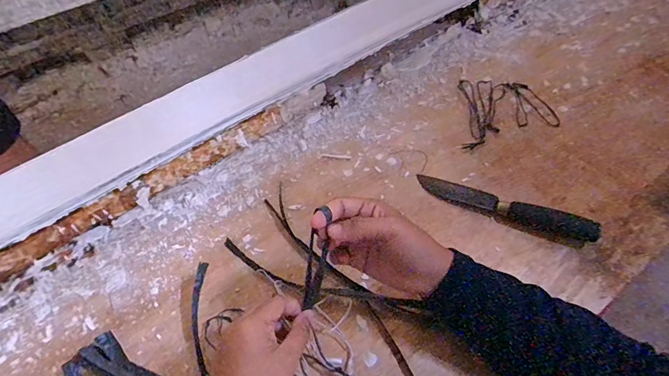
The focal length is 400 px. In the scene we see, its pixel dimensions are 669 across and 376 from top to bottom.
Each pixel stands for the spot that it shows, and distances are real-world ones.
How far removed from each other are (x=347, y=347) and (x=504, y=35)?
60.8 centimetres

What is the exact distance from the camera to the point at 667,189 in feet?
1.677

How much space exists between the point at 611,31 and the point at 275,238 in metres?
0.697

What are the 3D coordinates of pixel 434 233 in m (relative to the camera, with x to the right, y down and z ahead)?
(0.121, 0.055, 0.494)

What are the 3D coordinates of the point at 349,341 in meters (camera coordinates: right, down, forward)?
(0.015, 0.159, 0.422)

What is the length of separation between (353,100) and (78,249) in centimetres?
43.9

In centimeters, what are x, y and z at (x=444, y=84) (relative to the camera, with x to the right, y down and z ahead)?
(18.0, -16.9, 66.4)

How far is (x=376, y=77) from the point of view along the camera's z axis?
0.679 metres

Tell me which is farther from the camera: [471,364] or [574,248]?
[574,248]

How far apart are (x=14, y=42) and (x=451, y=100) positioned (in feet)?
6.835

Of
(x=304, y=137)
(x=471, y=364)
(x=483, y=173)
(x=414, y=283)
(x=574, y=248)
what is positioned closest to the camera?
(x=414, y=283)

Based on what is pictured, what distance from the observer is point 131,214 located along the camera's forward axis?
53.9cm

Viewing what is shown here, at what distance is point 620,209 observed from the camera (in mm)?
490

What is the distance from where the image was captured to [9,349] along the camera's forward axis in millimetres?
443

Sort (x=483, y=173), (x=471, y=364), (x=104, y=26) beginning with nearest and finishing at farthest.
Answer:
(x=471, y=364) < (x=483, y=173) < (x=104, y=26)

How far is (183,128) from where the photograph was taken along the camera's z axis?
55.0cm

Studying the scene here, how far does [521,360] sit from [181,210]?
43.4 centimetres

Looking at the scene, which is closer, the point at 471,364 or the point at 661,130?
the point at 471,364

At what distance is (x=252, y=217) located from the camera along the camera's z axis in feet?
1.737

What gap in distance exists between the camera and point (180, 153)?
538 millimetres

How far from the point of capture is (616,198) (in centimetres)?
50.0

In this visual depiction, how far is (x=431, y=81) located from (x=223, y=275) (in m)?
0.448

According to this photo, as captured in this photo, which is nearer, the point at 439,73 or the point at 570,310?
the point at 570,310
